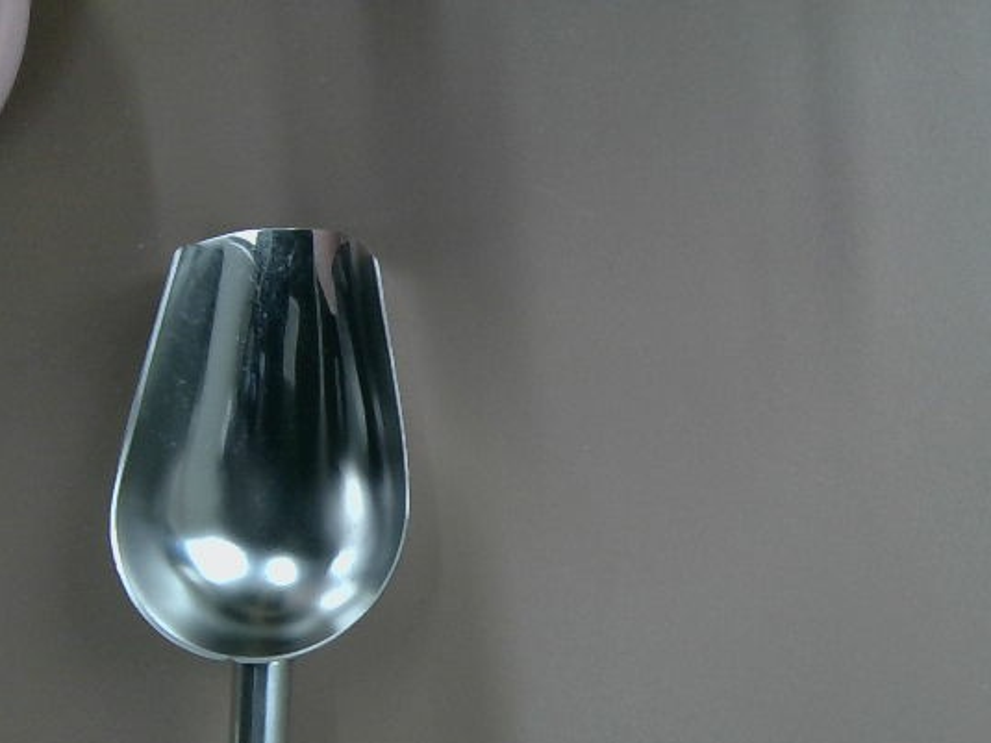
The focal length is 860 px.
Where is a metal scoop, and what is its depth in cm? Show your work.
Position in the image: (260, 514)
Opposite edges: (115, 559), (395, 559)
Size in the image = 395 - 115 = 280 px
True size: about 9.0 cm
Distance = focal length * true size / size in the image = 860 * 9.0 / 280 = 27.6 cm
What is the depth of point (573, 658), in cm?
32.3
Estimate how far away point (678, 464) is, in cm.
31.5
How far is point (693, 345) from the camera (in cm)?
31.1
